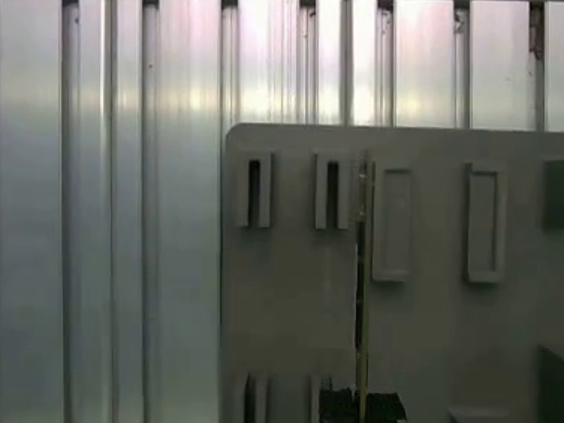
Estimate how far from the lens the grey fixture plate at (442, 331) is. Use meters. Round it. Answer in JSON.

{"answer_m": 0.29}

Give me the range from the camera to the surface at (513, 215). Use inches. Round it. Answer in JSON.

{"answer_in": 11}

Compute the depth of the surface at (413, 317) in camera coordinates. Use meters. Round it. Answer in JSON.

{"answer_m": 0.29}

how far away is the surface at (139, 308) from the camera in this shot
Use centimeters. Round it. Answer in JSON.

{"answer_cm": 31}

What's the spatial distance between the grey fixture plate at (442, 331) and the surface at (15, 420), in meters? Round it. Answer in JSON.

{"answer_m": 0.22}

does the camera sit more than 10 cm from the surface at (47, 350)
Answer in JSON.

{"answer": true}

